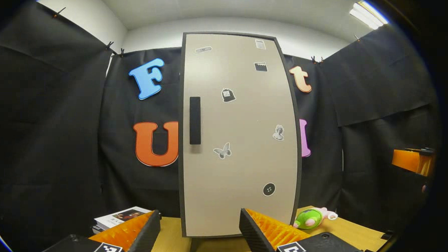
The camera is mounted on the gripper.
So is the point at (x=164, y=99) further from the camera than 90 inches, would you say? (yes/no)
No

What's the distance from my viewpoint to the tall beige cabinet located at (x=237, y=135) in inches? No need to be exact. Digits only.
18

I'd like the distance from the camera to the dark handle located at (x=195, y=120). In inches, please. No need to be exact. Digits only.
18

